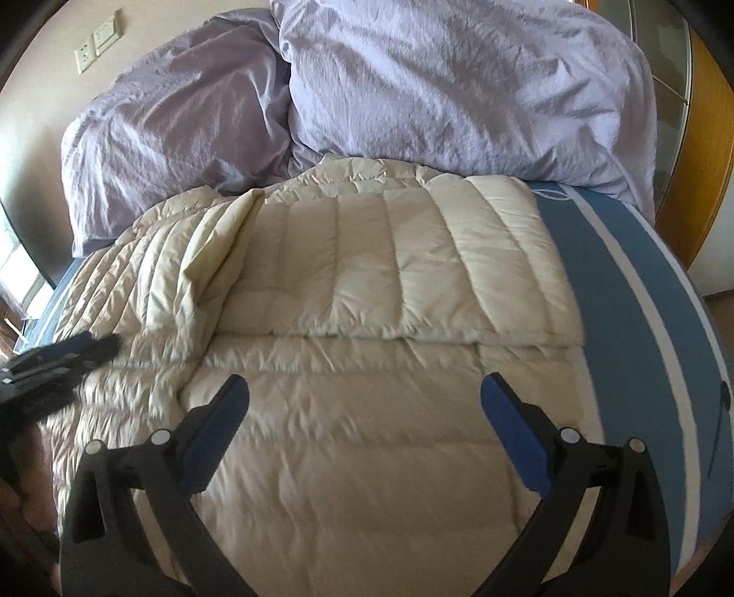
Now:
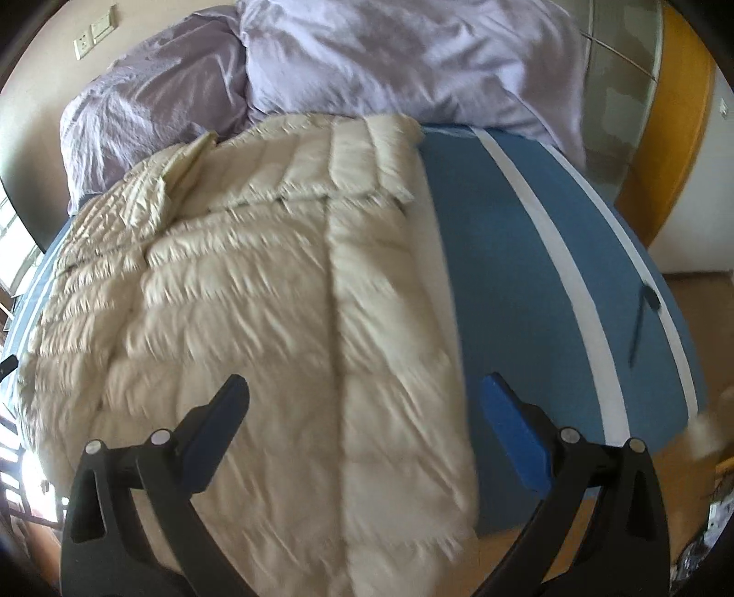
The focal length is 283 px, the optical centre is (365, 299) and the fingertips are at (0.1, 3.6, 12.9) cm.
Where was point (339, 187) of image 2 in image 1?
[499, 331]
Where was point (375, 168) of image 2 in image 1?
[543, 301]
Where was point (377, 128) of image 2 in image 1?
[504, 206]
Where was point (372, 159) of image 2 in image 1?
[532, 279]
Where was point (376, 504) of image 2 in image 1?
out of view
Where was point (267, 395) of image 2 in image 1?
out of view
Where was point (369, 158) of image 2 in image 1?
[526, 275]
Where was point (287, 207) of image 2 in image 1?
[416, 354]
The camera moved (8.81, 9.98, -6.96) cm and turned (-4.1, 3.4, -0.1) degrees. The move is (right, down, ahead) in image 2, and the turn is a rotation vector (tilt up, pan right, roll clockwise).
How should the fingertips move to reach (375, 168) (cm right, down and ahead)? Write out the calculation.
Same point in image 1: (543, 301)
Lens distortion: too large to triangulate
Depth ≈ 22.5 cm
Right of the camera ≈ 0.8 cm
Down from the camera ≈ -11.2 cm
From the fingertips = (right, down, depth) − fingertips = (0.8, -11.2, 22.5) − (0.1, 3.6, 12.9) = (0.7, -14.8, 9.6) cm
Between the fingers? no
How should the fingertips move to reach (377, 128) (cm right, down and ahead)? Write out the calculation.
Same point in image 1: (504, 206)
Lens distortion: too large to triangulate
Depth ≈ 27.1 cm
Right of the camera ≈ 1.3 cm
Down from the camera ≈ -18.8 cm
From the fingertips = (right, down, depth) − fingertips = (1.3, -18.8, 27.1) − (0.1, 3.6, 12.9) = (1.2, -22.4, 14.2) cm
Between the fingers? no
